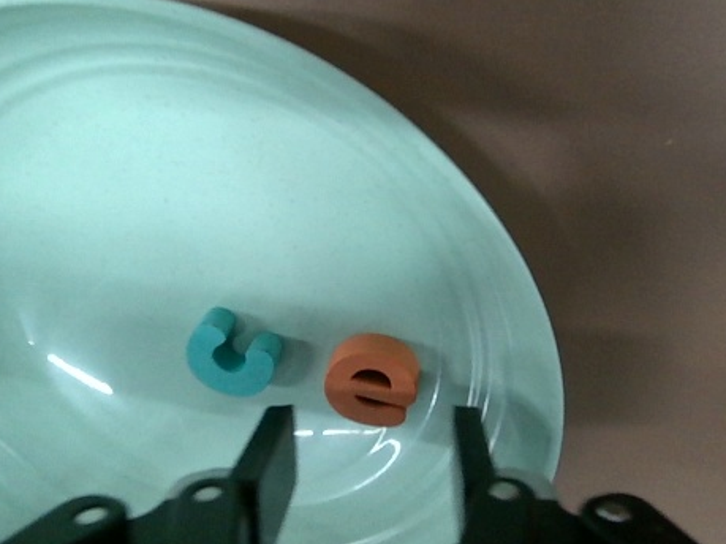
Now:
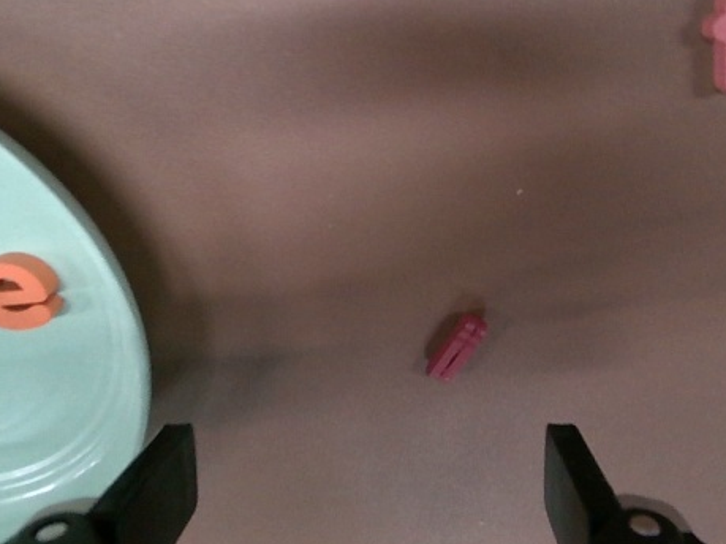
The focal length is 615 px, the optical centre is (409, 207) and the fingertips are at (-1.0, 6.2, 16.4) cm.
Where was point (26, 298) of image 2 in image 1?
[387, 396]
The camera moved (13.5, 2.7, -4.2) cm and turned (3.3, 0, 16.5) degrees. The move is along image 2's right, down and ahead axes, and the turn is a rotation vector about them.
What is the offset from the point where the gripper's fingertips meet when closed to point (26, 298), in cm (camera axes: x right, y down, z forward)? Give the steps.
Match in image 1: (387, 396)
Lens distortion: small
Corrected for the turn = (387, 396) rotated by (-3.3, 0, -16.5) degrees = (447, 433)
Disparity in x = 447 - 26 = 421 px
Pixels from centre = 447 - 409 = 38 px
Depth = (focal length * move right - pixels from centre * move ahead) / disparity = (615 * 13.5 - 38 * (-4.2)) / 421 = (8302.5 - (-159.6)) / 421 = 8462.1 / 421 = 20.1 cm
Right of the camera: about -12.7 cm
Down from the camera: about 3.0 cm
From the fingertips = (right, down, depth) - fingertips = (-12.7, 3.0, 20.1) - (-1.0, 6.2, 16.4) = (-11.7, -3.2, 3.7) cm
Would the fingertips close on that exact spot? no
